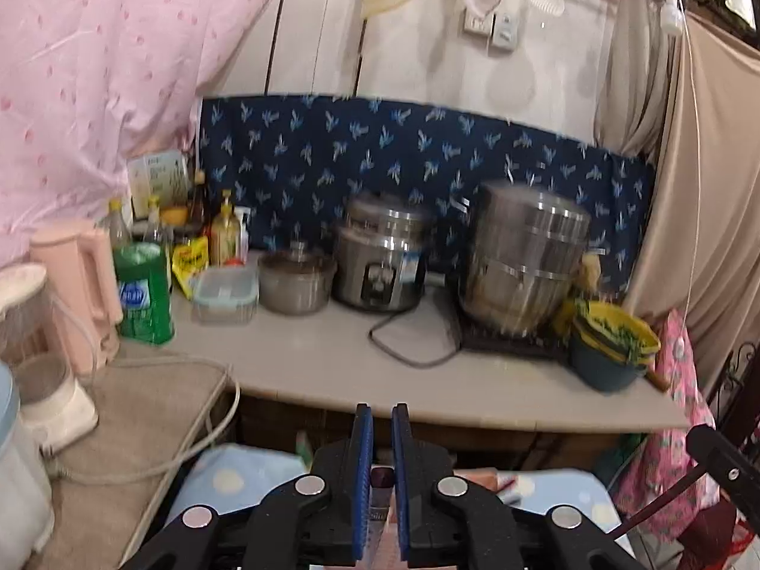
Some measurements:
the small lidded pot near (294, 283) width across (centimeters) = 17
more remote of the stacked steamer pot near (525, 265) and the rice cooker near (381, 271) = rice cooker
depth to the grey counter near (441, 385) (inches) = 28
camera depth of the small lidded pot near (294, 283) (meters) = 0.80
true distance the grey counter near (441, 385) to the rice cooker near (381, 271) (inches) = 12
